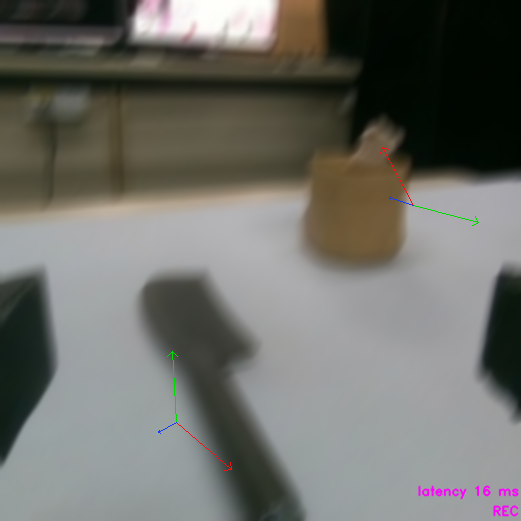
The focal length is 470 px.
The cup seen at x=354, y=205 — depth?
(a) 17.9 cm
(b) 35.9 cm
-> (b)
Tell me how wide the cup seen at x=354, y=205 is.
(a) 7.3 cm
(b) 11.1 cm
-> (a)
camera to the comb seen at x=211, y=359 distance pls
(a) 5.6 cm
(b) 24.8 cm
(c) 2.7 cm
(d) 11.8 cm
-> (b)
